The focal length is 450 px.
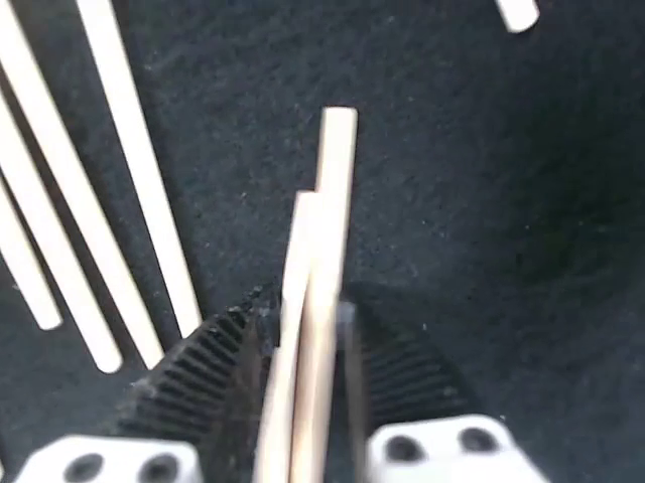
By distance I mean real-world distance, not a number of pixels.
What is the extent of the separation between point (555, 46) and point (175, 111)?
0.091 meters

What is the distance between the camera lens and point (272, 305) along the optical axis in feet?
0.392

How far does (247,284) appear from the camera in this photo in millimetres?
128

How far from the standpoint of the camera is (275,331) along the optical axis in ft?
0.404

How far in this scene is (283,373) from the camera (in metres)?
0.131

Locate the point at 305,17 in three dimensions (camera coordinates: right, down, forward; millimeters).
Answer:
(-6, -50, 102)

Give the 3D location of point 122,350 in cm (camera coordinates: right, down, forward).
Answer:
(-6.1, 3.2, 13.3)

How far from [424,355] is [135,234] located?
0.080 metres

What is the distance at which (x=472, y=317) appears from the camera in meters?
0.136

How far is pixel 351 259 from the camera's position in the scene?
12.6 centimetres

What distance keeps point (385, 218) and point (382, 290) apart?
22 mm

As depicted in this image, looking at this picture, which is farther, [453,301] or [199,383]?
[453,301]

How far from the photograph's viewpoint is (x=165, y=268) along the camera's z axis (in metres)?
0.124

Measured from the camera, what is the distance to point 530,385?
14.7 cm

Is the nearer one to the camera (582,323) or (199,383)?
(199,383)

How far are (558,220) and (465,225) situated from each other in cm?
2.6

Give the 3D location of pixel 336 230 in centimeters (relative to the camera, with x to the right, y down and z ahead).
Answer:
(0.1, -0.3, 12.2)

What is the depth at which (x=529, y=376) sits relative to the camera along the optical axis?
0.146 metres

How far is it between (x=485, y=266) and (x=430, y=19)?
0.218ft

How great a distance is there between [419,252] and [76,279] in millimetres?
94
